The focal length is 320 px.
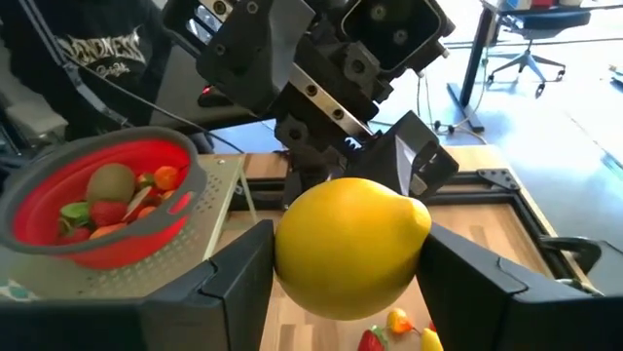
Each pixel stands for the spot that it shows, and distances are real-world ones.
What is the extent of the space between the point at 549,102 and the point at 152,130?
118.46 inches

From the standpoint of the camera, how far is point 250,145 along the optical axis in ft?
5.543

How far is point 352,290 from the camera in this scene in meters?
0.080

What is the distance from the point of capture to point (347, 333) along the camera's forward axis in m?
0.427

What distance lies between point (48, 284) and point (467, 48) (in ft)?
12.182

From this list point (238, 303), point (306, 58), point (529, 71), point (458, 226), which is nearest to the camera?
point (238, 303)

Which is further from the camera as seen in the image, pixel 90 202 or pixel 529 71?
pixel 529 71

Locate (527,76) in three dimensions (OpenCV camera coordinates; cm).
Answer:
(194.1, -91.9, 289.4)

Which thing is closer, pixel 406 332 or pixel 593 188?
pixel 406 332

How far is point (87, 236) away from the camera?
1.082 ft

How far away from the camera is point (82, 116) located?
48.7cm

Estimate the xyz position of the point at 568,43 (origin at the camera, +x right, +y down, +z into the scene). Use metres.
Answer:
(2.674, -1.413, 3.335)

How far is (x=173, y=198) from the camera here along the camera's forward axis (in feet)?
1.035

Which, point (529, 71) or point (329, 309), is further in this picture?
point (529, 71)

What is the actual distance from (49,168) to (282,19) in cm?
38.2

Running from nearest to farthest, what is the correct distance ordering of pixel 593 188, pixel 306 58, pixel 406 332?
pixel 306 58
pixel 406 332
pixel 593 188

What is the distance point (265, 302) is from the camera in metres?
0.088

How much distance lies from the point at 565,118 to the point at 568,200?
956 mm

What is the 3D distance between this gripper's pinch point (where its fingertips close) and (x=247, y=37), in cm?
10.3

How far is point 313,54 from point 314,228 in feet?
0.408

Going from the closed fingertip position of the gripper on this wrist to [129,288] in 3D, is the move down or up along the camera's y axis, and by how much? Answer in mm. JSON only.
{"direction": "down", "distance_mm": 100}

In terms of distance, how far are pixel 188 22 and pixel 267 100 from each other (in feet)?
0.312

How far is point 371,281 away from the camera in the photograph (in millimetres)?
80

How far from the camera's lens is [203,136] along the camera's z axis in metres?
0.786

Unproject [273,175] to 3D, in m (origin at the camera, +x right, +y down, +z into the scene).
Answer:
(-0.096, -0.002, 0.689)

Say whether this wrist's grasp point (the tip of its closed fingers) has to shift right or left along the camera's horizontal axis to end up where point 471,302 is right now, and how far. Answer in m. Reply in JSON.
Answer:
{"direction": "right", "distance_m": 0.024}

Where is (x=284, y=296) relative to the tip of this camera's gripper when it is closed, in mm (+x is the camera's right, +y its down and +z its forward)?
(-59, 163, 365)
